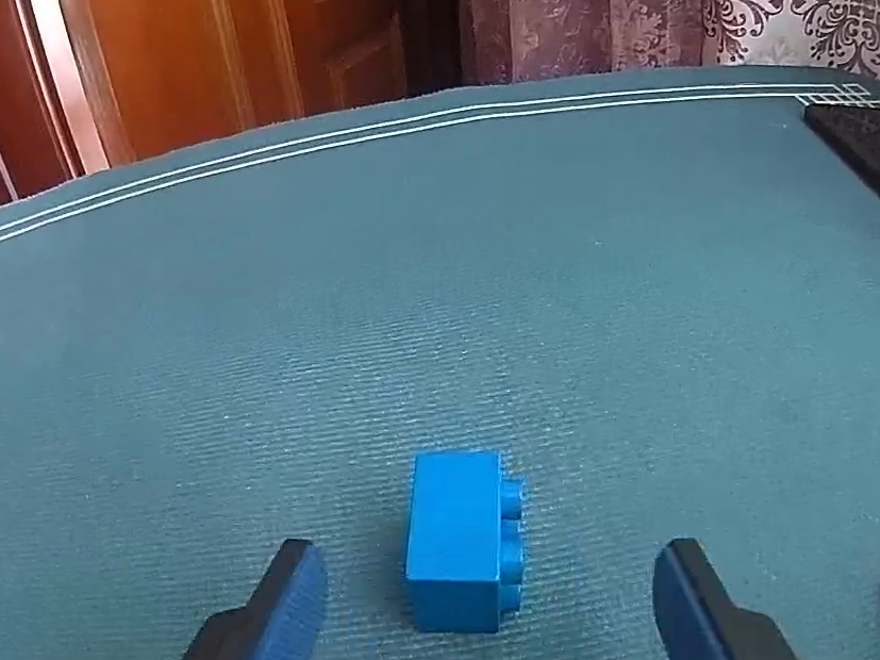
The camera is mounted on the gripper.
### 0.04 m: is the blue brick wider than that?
nope

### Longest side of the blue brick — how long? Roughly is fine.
Probably 0.04 m.

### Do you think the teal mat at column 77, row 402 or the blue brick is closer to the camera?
The blue brick is in front.

